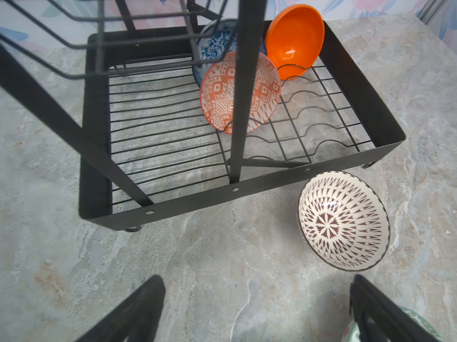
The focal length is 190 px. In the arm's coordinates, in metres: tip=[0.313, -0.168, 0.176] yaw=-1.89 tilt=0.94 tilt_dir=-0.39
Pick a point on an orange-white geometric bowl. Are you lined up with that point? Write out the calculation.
Orange-white geometric bowl: at (218, 82)
Spot straight below the gripper: (242, 283)
Error right in the picture ≈ -0.045 m
Error up in the picture ≈ 0.248 m
Picture right, in the arm's axes = (cos(yaw), sin(yaw)) = (cos(-1.89), sin(-1.89)) = (-0.314, -0.949)
Picture up, in the arm's axes = (-sin(yaw), cos(yaw)) = (0.949, -0.314)
Move = error right · picture right + error up · picture up = -0.045 · (-0.314, -0.949) + 0.248 · (0.949, -0.314) = (0.249, -0.035) m
Goal = tip + move = (0.313, -0.168) + (0.249, -0.035) = (0.562, -0.203) m
Distance to move = √(0.249² + (-0.035)²) = 0.251 m
Lined up (within 0.02 m)? 0.251 ≥ 0.02, so no
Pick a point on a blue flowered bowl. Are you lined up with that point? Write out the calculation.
Blue flowered bowl: at (211, 45)
Spot straight below the gripper: (242, 283)
Error right in the picture ≈ -0.062 m
Error up in the picture ≈ 0.312 m
Picture right, in the arm's axes = (cos(yaw), sin(yaw)) = (cos(-1.89), sin(-1.89)) = (-0.314, -0.949)
Picture up, in the arm's axes = (-sin(yaw), cos(yaw)) = (0.949, -0.314)
Move = error right · picture right + error up · picture up = -0.062 · (-0.314, -0.949) + 0.312 · (0.949, -0.314) = (0.316, -0.039) m
Goal = tip + move = (0.313, -0.168) + (0.316, -0.039) = (0.629, -0.207) m
Distance to move = √(0.316² + (-0.039)²) = 0.318 m
Lined up (within 0.02 m)? 0.318 ≥ 0.02, so no
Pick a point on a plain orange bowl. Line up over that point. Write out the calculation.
Plain orange bowl: at (294, 36)
Spot straight below the gripper: (242, 283)
Error right in the picture ≈ 0.081 m
Error up in the picture ≈ 0.372 m
Picture right, in the arm's axes = (cos(yaw), sin(yaw)) = (cos(-1.89), sin(-1.89)) = (-0.314, -0.949)
Picture up, in the arm's axes = (-sin(yaw), cos(yaw)) = (0.949, -0.314)
Move = error right · picture right + error up · picture up = 0.081 · (-0.314, -0.949) + 0.372 · (0.949, -0.314) = (0.328, -0.194) m
Goal = tip + move = (0.313, -0.168) + (0.328, -0.194) = (0.641, -0.362) m
Distance to move = √(0.328² + (-0.194)²) = 0.381 m
Already lined up (within 0.02 m)? 0.381 ≥ 0.02, so no
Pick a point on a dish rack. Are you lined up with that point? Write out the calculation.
Dish rack: at (163, 166)
Spot straight below the gripper: (242, 283)
Error right in the picture ≈ -0.120 m
Error up in the picture ≈ 0.141 m
Picture right, in the arm's axes = (cos(yaw), sin(yaw)) = (cos(-1.89), sin(-1.89)) = (-0.314, -0.949)
Picture up, in the arm's axes = (-sin(yaw), cos(yaw)) = (0.949, -0.314)
Move = error right · picture right + error up · picture up = -0.120 · (-0.314, -0.949) + 0.141 · (0.949, -0.314) = (0.171, 0.070) m
Goal = tip + move = (0.313, -0.168) + (0.171, 0.070) = (0.484, -0.098) m
Distance to move = √(0.171² + 0.070²) = 0.185 m
Lined up (within 0.02 m)? 0.185 ≥ 0.02, so no
